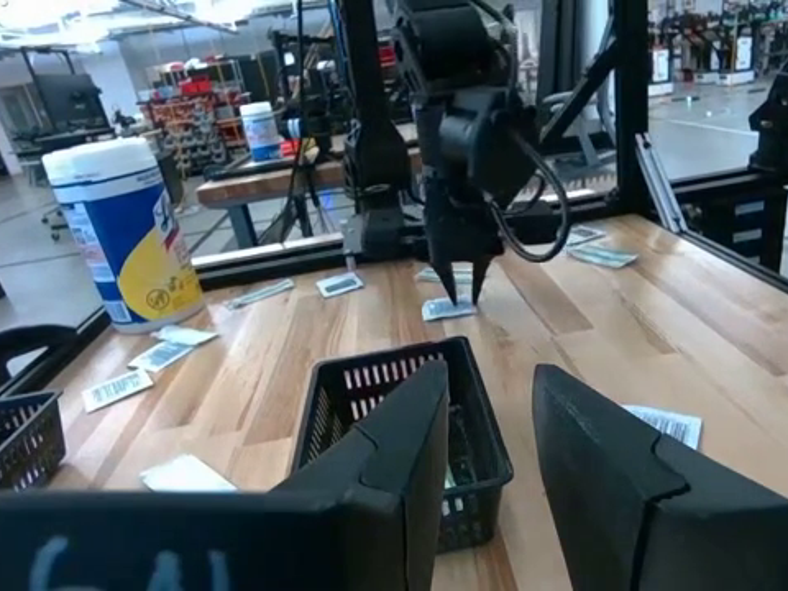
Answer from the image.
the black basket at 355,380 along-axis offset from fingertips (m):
0.246
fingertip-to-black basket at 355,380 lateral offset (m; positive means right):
-0.081
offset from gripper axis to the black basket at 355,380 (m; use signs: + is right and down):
-0.081, 0.129
